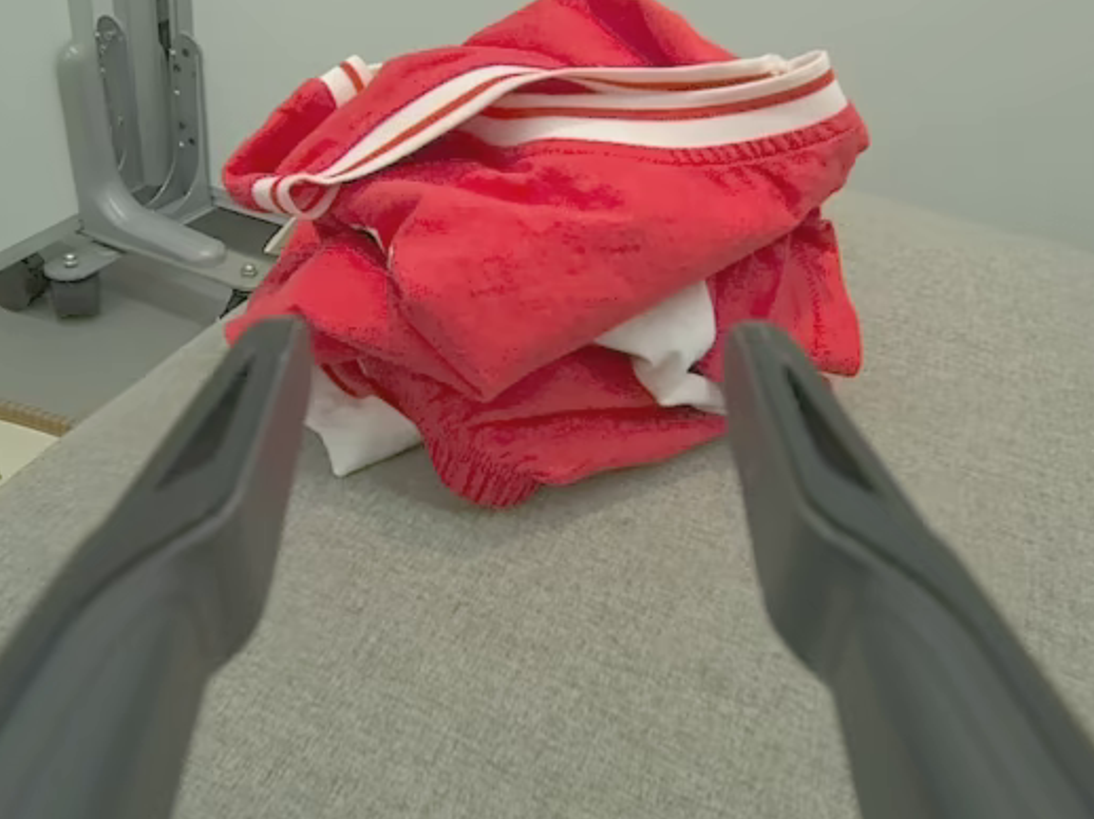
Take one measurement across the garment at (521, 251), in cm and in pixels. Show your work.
True span ≈ 12.8 cm
Endpoints: (451, 45), (597, 475)
Span in the image = √((597 − 451)² + (475 − 45)²) = 454 px
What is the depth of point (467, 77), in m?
0.290
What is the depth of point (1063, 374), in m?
0.358
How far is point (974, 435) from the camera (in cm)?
32.5
